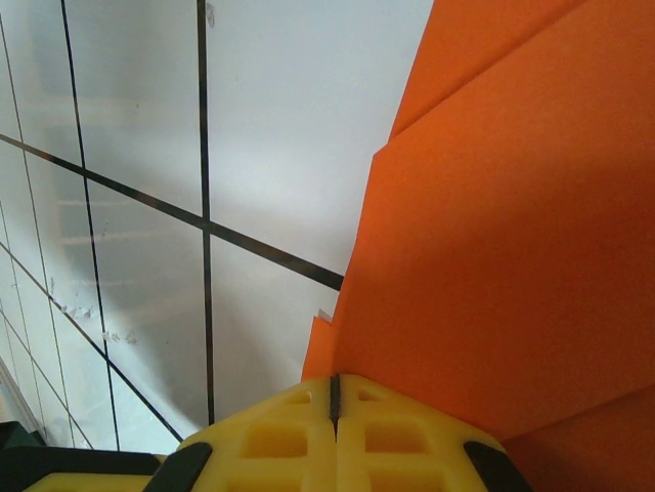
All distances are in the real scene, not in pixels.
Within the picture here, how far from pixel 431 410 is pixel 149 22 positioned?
130mm

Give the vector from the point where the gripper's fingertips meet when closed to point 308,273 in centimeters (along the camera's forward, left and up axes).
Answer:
(0.3, 0.6, 2.9)

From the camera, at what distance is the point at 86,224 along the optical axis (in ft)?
0.641

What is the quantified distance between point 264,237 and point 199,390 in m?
0.077

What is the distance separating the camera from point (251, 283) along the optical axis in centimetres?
11.3

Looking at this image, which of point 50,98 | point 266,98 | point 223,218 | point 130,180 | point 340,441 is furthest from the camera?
point 50,98

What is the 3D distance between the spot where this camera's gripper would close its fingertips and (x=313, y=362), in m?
0.011

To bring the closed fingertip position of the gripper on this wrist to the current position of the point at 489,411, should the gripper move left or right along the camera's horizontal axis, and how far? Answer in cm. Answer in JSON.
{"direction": "right", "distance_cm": 2.5}

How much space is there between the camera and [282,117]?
0.091m

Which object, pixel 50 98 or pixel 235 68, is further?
pixel 50 98

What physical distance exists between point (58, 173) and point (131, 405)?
125mm

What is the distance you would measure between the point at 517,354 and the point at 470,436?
0.015 metres

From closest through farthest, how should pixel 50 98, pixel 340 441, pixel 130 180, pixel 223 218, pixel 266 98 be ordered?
pixel 340 441
pixel 266 98
pixel 223 218
pixel 130 180
pixel 50 98

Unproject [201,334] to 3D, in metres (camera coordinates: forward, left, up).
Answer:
(0.138, 0.043, -0.029)

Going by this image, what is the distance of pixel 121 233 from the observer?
0.551 ft

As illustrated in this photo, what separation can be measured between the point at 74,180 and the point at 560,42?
21.0 cm

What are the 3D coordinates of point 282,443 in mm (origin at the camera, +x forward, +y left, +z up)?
(73, 8, -35)

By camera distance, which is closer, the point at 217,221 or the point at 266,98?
the point at 266,98

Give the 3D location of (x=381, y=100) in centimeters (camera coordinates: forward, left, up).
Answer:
(7.4, -1.0, 2.7)

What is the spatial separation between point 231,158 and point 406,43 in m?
0.056

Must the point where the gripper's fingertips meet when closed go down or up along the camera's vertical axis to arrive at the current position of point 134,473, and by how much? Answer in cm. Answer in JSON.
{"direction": "down", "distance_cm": 2.3}

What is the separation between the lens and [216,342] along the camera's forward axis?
0.435 ft

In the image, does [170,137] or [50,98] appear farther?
[50,98]

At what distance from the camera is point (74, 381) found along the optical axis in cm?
28.0

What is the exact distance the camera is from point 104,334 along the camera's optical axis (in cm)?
21.0

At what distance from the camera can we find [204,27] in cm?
10.3

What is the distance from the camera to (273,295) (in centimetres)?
10.7
